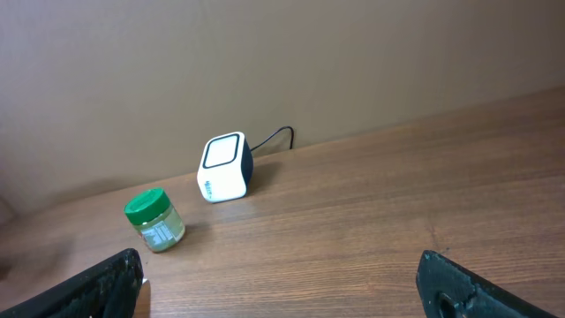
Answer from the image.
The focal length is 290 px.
Prompt: If you convert top-origin pixel y to y-up coordinates using y' = height - y, which has the smaller y', the green-lidded jar or the white barcode scanner?
Response: the green-lidded jar

Prompt: If you spun the picture half a turn, which of the white barcode scanner or the green-lidded jar would sit higher in the frame?
Response: the green-lidded jar

Prompt: To look directly at the green-lidded jar, should a person facing the camera head-on turn right or left?
Response: right

Prompt: Does the green-lidded jar come after or before the image centre in a left-to-right scan?
Response: before

